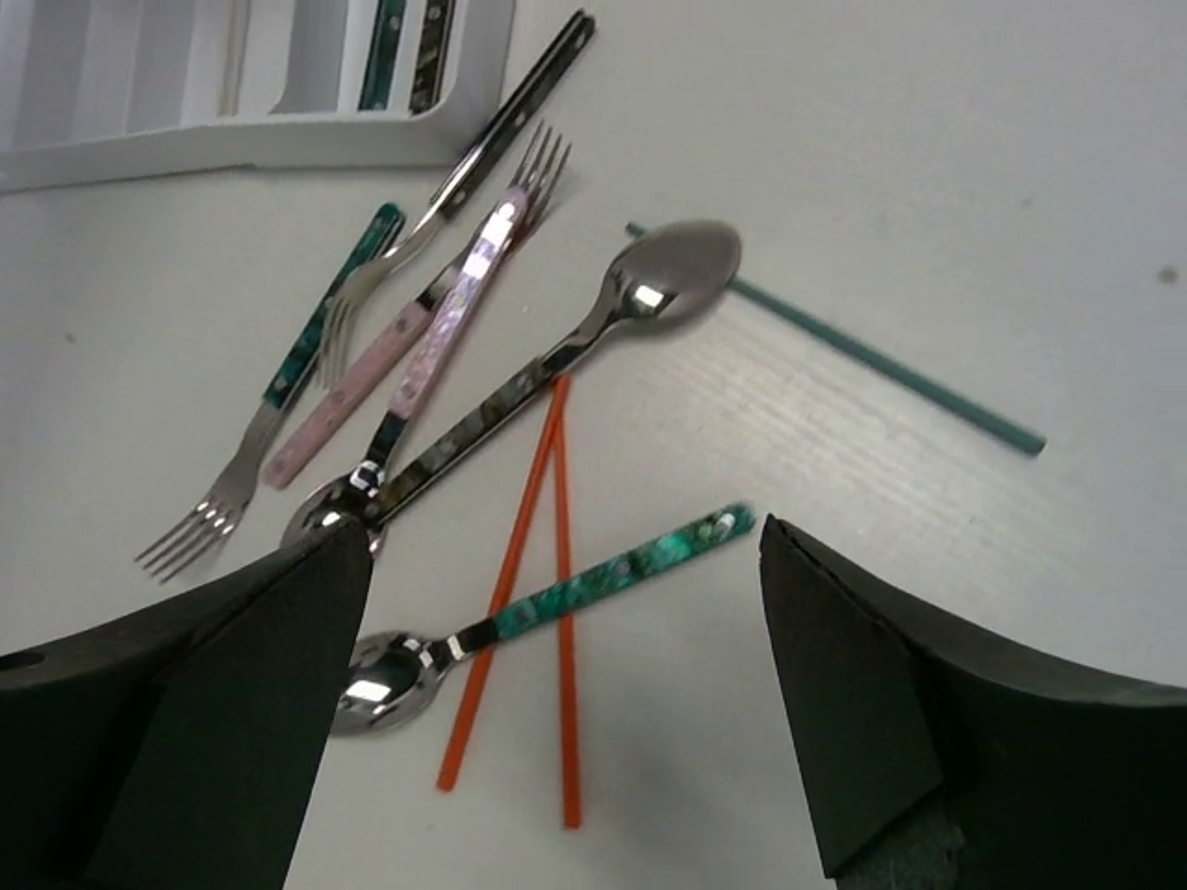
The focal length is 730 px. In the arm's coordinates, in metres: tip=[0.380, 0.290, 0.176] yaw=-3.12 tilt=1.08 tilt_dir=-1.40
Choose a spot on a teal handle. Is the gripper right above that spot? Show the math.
Teal handle: pixel (694, 538)
Going straight down, the gripper lands at: (681, 560)
Gap right in the image ≈ 0.005 m
Gap up in the image ≈ 0.009 m
Image right, in the arm's axes = (cos(yaw), sin(yaw)) = (cos(-3.12), sin(-3.12)) = (-1.000, -0.022)
Image up, in the arm's axes = (-sin(yaw), cos(yaw)) = (0.022, -1.000)
Move = gap right · image right + gap up · image up = 0.005 · (-1.000, -0.022) + 0.009 · (0.022, -1.000) = (-0.005, -0.009) m
Target = tip + move = (0.380, 0.290) + (-0.005, -0.009) = (0.375, 0.281) m
Length of the move = √((-0.005)² + (-0.009)²) = 0.010 m
Lined up (within 0.02 m)? 0.010 < 0.02, so yes
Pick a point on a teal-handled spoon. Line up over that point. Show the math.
Teal-handled spoon: pixel (397, 666)
Going straight down, the gripper lands at: (681, 560)
Gap right in the image ≈ -0.122 m
Gap up in the image ≈ -0.044 m
Image right, in the arm's axes = (cos(yaw), sin(yaw)) = (cos(-3.12), sin(-3.12)) = (-1.000, -0.022)
Image up, in the arm's axes = (-sin(yaw), cos(yaw)) = (0.022, -1.000)
Move = gap right · image right + gap up · image up = -0.122 · (-1.000, -0.022) + (-0.044) · (0.022, -1.000) = (0.121, 0.047) m
Target = tip + move = (0.380, 0.290) + (0.121, 0.047) = (0.501, 0.337) m
Length of the move = √(0.121² + 0.047²) = 0.130 m
Lined up to begin with (within 0.02 m)? 0.130 ≥ 0.02, so no
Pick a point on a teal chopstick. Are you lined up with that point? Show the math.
Teal chopstick: pixel (937, 394)
Going straight down, the gripper lands at: (681, 560)
Gap right in the image ≈ 0.100 m
Gap up in the image ≈ 0.064 m
Image right, in the arm's axes = (cos(yaw), sin(yaw)) = (cos(-3.12), sin(-3.12)) = (-1.000, -0.022)
Image up, in the arm's axes = (-sin(yaw), cos(yaw)) = (0.022, -1.000)
Move = gap right · image right + gap up · image up = 0.100 · (-1.000, -0.022) + 0.064 · (0.022, -1.000) = (-0.099, -0.066) m
Target = tip + move = (0.380, 0.290) + (-0.099, -0.066) = (0.281, 0.224) m
Length of the move = √((-0.099)² + (-0.066)²) = 0.119 m
Lined up (within 0.02 m)? 0.119 ≥ 0.02, so no
